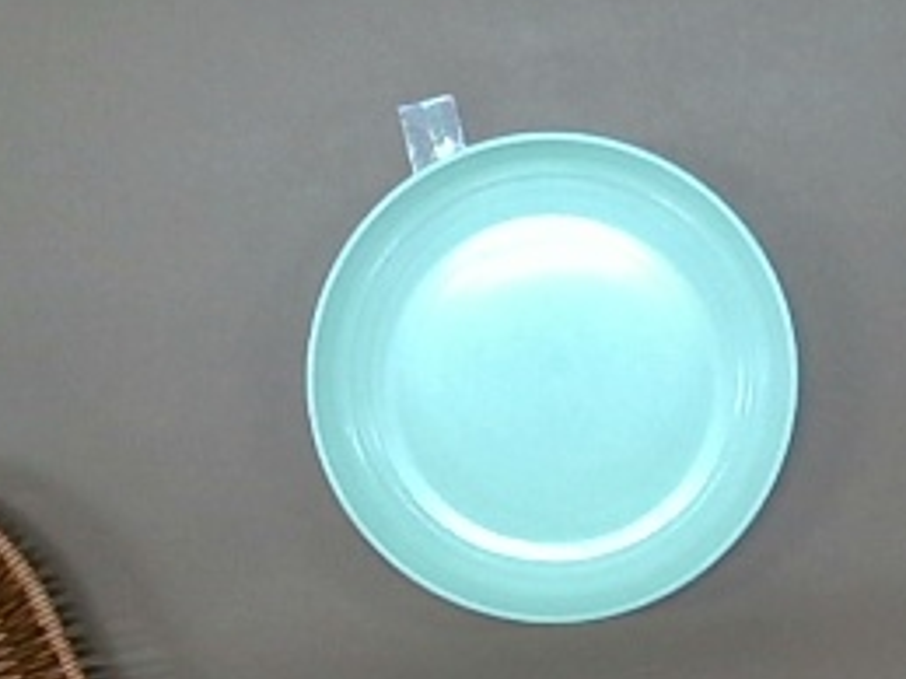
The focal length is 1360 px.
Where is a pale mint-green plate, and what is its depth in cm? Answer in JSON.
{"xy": [554, 351], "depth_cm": 56.4}
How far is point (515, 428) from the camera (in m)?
0.568
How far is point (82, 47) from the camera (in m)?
0.565
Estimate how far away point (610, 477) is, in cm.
56.8
